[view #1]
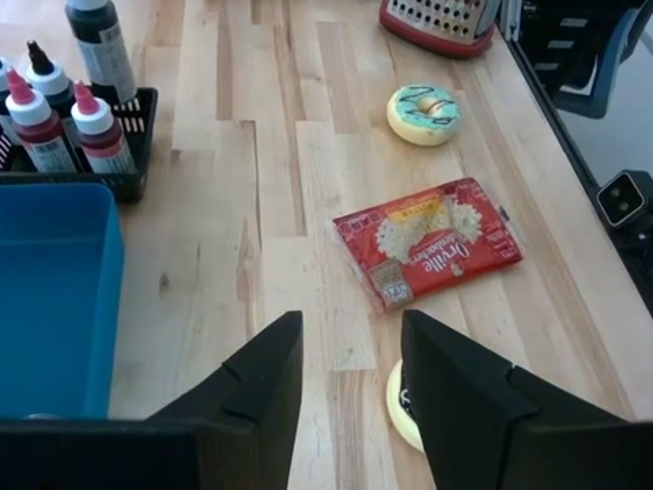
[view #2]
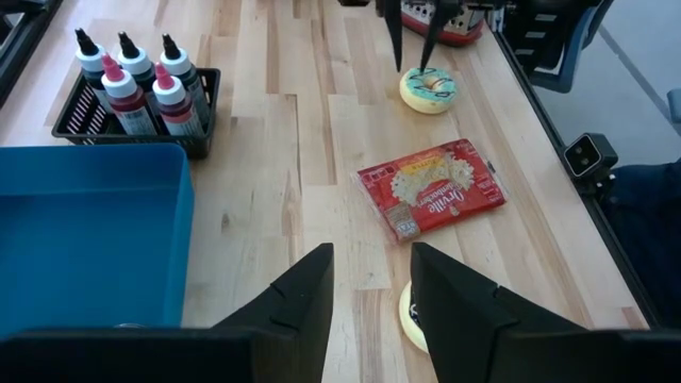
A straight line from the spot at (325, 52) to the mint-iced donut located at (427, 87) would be 17.5 centimetres long.
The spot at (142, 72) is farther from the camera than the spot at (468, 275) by 27.7 centimetres.
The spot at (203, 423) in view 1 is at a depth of 3.7 centimetres.
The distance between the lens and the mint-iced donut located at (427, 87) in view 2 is 48.7 centimetres.
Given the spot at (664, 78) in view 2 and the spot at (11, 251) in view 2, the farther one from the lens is the spot at (664, 78) in view 2.
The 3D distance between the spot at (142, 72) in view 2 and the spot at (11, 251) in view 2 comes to 21.6 centimetres.
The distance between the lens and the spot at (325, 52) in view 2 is 54.5 centimetres.
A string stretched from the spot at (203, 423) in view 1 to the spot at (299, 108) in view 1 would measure 50.3 centimetres.
